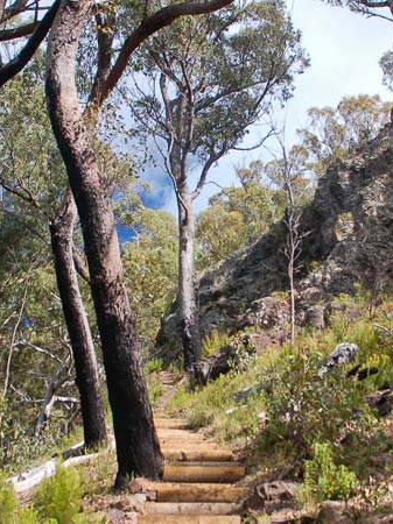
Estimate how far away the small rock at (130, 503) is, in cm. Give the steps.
Opposite edges: (108, 505), (146, 502)
Real size ≈ 31.2 cm
Size in the image = √((146 - 108)² + (505 - 502)²) = 38 px
Focal length ≈ 560 px
Depth = focal length × real size / size in the image = 560 × 31.2 / 38 = 459.8 cm
